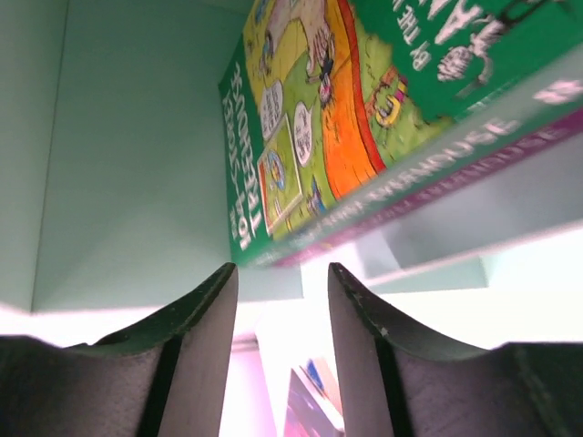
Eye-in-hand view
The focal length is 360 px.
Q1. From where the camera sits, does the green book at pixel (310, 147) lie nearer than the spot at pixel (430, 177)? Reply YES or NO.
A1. NO

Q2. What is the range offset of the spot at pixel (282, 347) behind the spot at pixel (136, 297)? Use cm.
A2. 52.1 cm

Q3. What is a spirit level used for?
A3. It is used to check whether a surface is perfectly horizontal or vertical.

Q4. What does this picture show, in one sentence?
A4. It shows a robot gripper's two dark fingers in front of a pale shelf holding a green, brightly illustrated box or book.

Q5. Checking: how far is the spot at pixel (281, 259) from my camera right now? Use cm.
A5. 19.7 cm

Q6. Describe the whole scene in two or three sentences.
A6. A flat green box or book with a colourful cartoon-style cover rests on a pale shelf, seen at a tilted angle. Two dark gripper fingers reach up from the bottom of the view. Below the shelf is a bright, washed-out area with a few blurry items in it.

